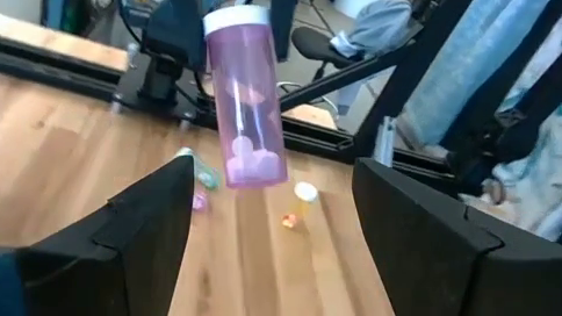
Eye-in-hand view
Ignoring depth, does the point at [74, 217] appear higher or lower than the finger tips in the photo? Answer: The point at [74, 217] is lower in the photo.
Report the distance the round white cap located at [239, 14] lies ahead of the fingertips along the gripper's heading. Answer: 5.0 centimeters.
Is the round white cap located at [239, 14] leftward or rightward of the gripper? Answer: Left, no doubt.
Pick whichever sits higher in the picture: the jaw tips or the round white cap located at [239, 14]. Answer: The round white cap located at [239, 14] is higher in the picture.
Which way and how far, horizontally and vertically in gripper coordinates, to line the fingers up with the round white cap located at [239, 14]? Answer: Move the gripper 1.3 centimeters left and 4.1 centimeters up.
